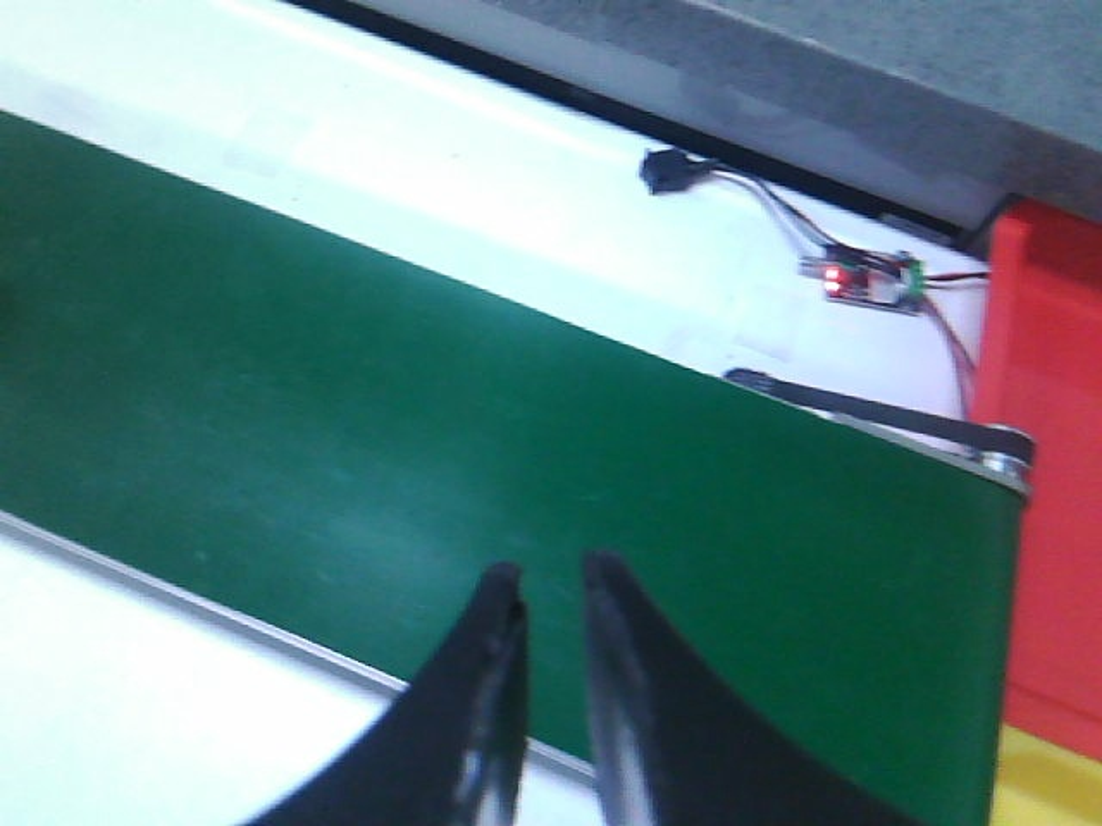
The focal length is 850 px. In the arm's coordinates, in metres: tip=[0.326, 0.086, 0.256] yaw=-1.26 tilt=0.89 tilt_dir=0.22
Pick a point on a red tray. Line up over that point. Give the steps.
Red tray: pixel (1039, 379)
Where the gripper would land: (511, 771)
Gap right in the image ≈ 0.258 m
Gap up in the image ≈ 0.182 m
Image right, in the arm's axes = (cos(yaw), sin(yaw)) = (cos(-1.26), sin(-1.26)) = (0.306, -0.952)
Image up, in the arm's axes = (-sin(yaw), cos(yaw)) = (0.952, 0.306)
Move = gap right × image right + gap up × image up = 0.258 × (0.306, -0.952) + 0.182 × (0.952, 0.306) = (0.252, -0.190) m
New position = tip + move = (0.326, 0.086) + (0.252, -0.190) = (0.578, -0.104) m
Length of the move = √(0.252² + (-0.190)²) = 0.316 m
Already lined up (within 0.02 m)? 0.316 ≥ 0.02, so no
